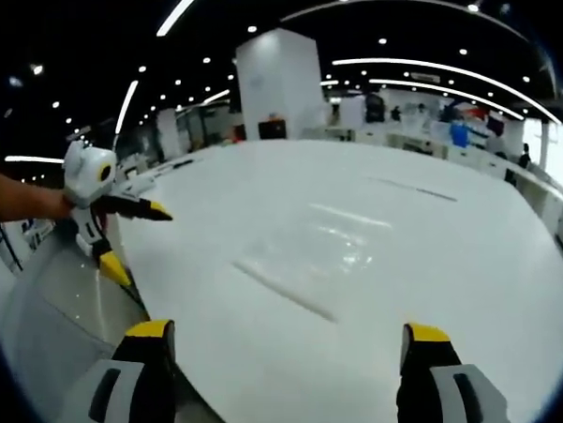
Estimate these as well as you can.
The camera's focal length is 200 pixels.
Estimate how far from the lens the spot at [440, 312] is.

14.4 cm.

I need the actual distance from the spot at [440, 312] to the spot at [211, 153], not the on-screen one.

I get 141.5 cm.

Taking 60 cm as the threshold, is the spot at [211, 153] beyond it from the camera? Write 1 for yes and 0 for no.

1

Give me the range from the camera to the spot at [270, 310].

Depth: 19.2 cm.

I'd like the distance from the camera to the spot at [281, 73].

Its depth is about 226.3 cm.

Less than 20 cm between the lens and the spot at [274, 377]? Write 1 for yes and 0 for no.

1

